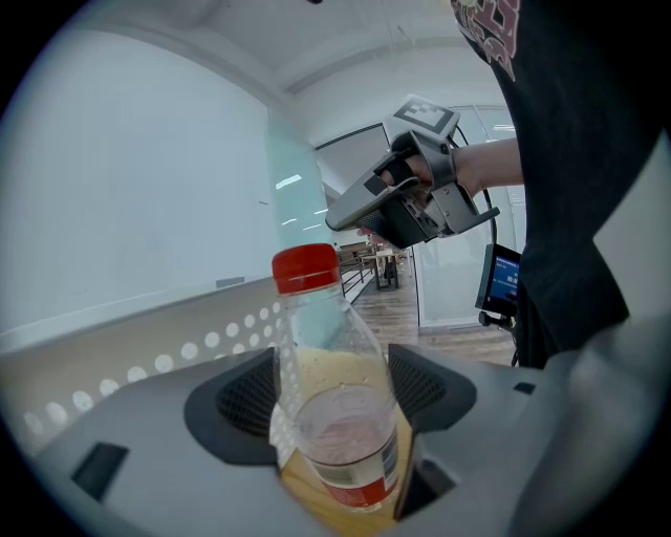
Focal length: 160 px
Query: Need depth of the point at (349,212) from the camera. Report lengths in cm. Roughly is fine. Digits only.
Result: 16
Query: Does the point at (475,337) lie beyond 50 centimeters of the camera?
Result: yes
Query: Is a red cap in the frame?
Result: yes
